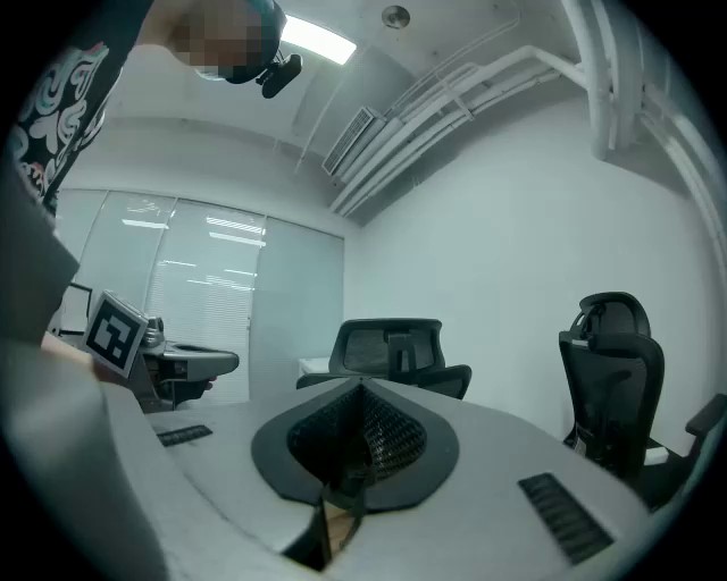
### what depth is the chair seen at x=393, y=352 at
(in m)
About 0.367 m.

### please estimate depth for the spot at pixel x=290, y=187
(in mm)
Looks like 2017 mm.

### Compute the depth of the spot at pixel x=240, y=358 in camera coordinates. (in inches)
I'd say 55.6 in.

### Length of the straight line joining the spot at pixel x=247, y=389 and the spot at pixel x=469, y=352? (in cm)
About 203.9 cm apart.

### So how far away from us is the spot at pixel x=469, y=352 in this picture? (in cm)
109.0 cm from the camera.

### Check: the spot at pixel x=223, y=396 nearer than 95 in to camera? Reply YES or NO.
YES

